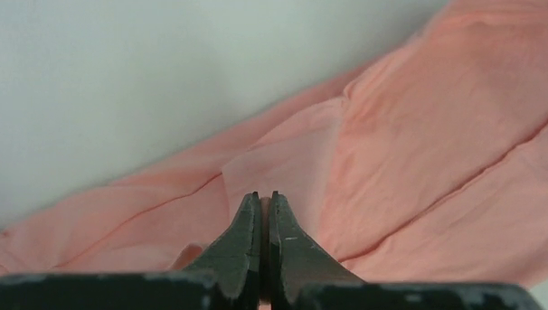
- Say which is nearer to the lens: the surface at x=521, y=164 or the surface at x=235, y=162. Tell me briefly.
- That would be the surface at x=235, y=162.
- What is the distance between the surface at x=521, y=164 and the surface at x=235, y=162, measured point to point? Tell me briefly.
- That's roughly 0.293 metres.
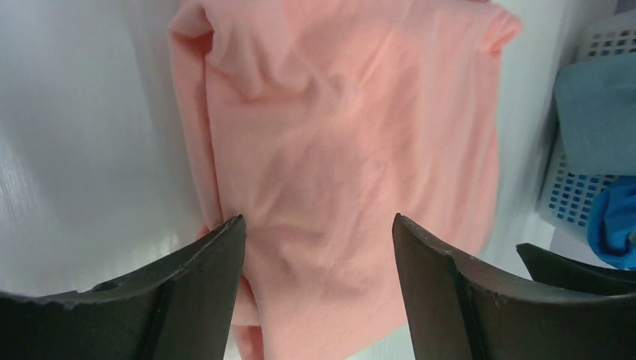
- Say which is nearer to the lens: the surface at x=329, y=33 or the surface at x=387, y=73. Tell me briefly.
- That would be the surface at x=329, y=33.
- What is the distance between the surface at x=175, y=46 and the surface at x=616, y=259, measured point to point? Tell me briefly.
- That's roughly 0.499 metres.
